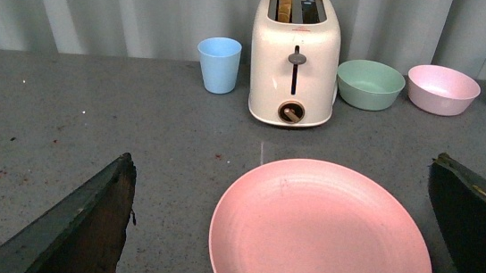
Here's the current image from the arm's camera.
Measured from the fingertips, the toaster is 40cm away.
